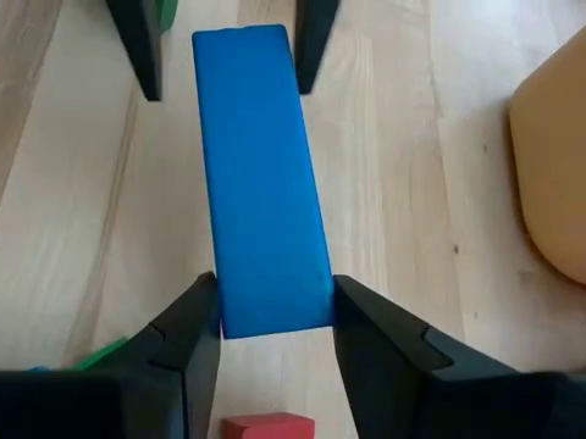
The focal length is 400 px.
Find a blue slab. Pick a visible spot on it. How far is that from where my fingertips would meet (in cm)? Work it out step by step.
Where the fingertips would meet: pixel (279, 289), depth ~ 10.9 cm
Blue slab: pixel (276, 285), depth ~ 9.8 cm
Ahead = object depth - fingertip depth = 9.8 - 10.9 = -1.1 cm
Right of the fingertips ~ -0.2 cm
Down from the fingertips ~ -0.3 cm
Total distance = sqrt(ahead**2 + right**2 + down**2) = sqrt((-1.1)**2 + (-0.2)**2 + (-0.3)**2) = 1.2 cm
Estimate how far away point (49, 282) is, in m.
0.160
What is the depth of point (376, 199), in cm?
22.3
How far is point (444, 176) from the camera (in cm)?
24.4
